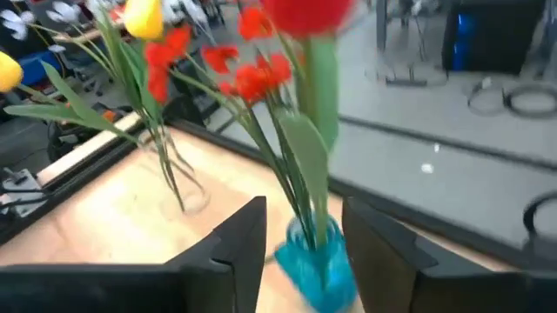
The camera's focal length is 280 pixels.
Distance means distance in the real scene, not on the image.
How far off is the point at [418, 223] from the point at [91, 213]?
54.7 centimetres
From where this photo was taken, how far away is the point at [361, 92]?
222.7 centimetres
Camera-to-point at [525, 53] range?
183.8 centimetres
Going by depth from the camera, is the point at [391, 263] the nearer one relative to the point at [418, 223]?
yes
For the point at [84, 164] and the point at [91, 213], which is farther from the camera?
the point at [84, 164]
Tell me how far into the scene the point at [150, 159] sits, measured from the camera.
60.4 centimetres
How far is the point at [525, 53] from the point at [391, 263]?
249.0 centimetres
